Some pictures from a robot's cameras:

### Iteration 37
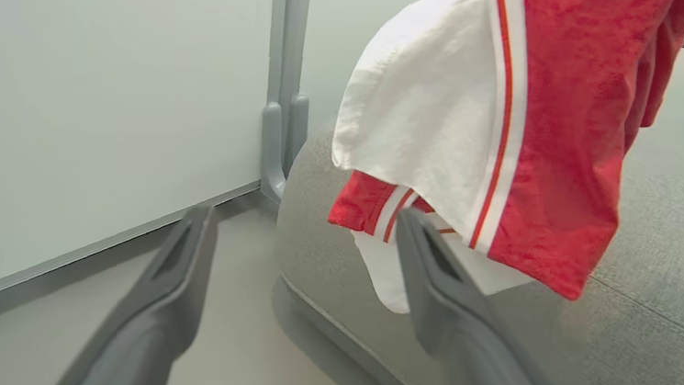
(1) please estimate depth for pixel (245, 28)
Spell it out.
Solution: twenty-seven inches
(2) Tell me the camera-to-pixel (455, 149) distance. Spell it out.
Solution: eleven inches
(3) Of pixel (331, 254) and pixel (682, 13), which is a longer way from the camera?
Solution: pixel (331, 254)

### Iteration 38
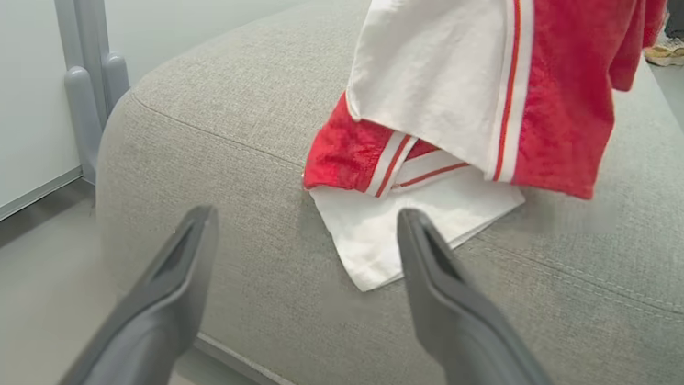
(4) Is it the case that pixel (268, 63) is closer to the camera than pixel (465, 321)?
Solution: no
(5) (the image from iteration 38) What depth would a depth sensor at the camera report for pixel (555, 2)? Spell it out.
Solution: ten inches
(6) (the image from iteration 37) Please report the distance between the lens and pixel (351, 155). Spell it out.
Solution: eleven inches
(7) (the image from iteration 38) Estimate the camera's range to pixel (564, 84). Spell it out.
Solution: ten inches
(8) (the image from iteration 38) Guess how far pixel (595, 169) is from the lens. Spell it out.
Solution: eleven inches
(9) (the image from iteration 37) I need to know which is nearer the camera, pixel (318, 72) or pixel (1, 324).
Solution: pixel (1, 324)
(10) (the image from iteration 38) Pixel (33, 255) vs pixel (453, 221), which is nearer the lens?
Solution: pixel (453, 221)
